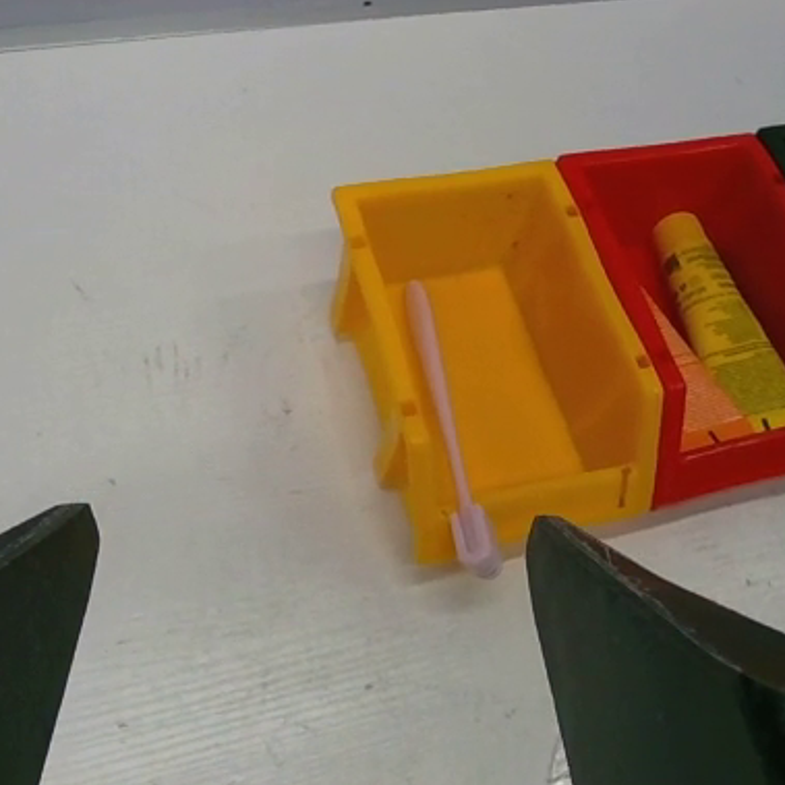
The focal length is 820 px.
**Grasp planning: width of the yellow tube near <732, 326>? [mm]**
Roughly 35 millimeters.

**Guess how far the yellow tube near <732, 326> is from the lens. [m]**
Roughly 0.427 meters.

